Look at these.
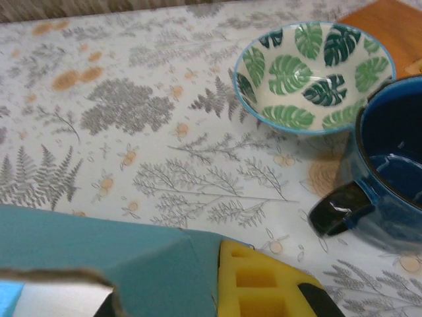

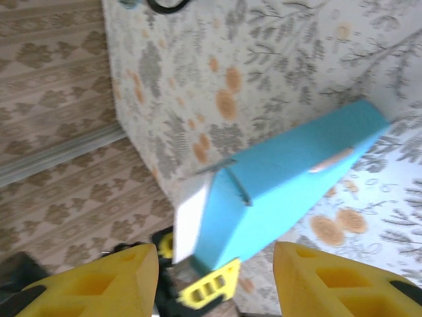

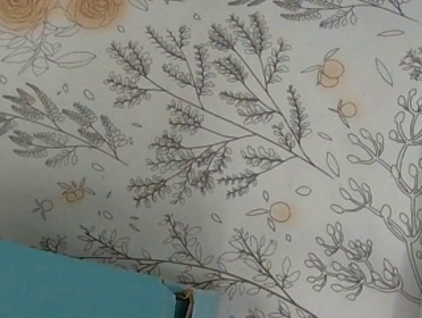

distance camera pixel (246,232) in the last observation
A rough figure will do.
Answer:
23 centimetres
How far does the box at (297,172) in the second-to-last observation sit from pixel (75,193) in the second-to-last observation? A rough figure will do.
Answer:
82 centimetres
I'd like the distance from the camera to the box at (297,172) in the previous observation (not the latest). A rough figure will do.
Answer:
14 centimetres
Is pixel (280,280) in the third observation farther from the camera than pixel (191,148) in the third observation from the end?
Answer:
No
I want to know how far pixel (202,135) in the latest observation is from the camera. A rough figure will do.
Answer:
24 centimetres
